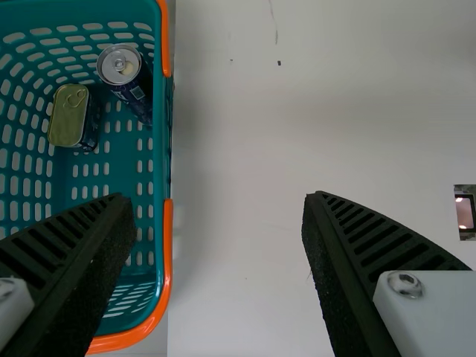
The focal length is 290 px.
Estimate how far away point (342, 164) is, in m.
0.325
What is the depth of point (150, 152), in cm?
47.9
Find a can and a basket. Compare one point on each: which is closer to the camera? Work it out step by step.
Can: pixel (123, 70), depth ≈ 34.1 cm
Basket: pixel (53, 40), depth ≈ 38.8 cm
Depths: 34.1 < 38.8
Closer: can
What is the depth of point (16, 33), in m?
0.369
